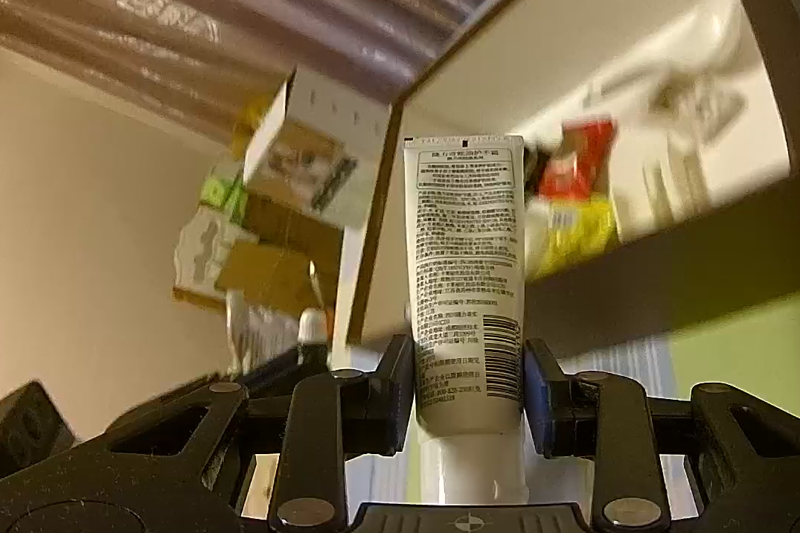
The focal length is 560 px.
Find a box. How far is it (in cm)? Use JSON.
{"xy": [314, 155], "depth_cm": 67.4}
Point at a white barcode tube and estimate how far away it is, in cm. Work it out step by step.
Location: (463, 184)
Edges: (412, 321), (521, 320)
Apparent size = √((521 − 412)² + (321 − 320)²) = 109 px
True size ≈ 2.5 cm
Distance = focal length × true size ÷ apparent size = 560 × 2.5 ÷ 109 = 12.8 cm
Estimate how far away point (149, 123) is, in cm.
194.0
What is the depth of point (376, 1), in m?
1.54
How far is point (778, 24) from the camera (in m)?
0.22
